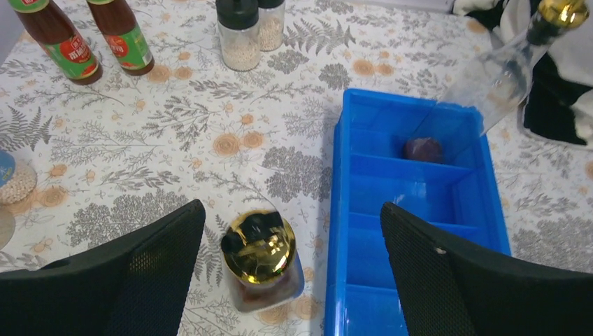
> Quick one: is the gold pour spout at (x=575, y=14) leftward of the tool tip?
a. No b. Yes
a
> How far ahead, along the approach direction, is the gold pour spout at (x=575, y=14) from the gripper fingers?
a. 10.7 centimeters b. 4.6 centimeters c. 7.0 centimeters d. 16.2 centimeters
d
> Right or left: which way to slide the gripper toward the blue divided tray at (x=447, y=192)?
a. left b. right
b
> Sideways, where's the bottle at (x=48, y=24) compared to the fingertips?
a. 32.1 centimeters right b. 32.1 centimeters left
b
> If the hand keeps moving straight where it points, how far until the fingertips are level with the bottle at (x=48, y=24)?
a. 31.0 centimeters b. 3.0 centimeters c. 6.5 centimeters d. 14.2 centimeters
a
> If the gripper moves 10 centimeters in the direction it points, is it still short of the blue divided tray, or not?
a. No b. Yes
b
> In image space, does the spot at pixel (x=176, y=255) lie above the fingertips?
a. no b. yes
a
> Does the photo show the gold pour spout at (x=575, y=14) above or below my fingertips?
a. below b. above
b
